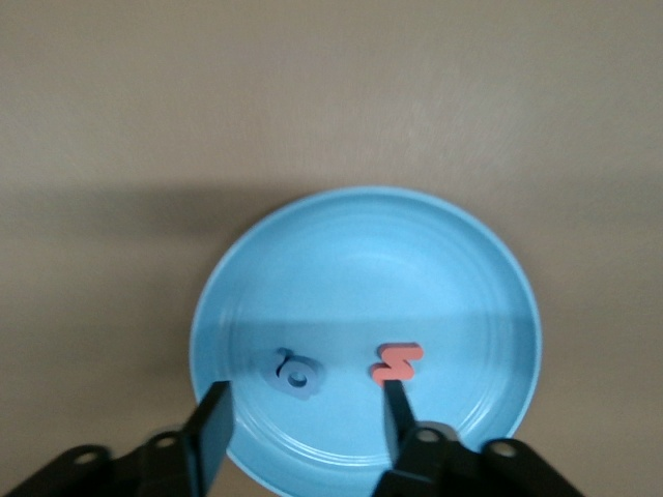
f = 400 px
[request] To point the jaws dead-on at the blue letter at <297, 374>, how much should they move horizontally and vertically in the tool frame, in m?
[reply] 0.010 m to the left, then 0.025 m down
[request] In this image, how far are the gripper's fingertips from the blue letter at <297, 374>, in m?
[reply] approx. 0.083 m
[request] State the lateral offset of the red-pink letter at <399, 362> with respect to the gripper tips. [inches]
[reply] 2.0 in to the right
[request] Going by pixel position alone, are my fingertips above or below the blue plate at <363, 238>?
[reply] below
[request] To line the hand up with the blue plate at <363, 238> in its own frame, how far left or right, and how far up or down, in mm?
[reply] 28 mm to the right, then 59 mm up
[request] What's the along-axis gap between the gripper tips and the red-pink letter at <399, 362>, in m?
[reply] approx. 0.072 m
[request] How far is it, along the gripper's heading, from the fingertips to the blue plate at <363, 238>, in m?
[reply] approx. 0.067 m
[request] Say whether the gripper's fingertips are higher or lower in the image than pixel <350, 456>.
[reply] higher
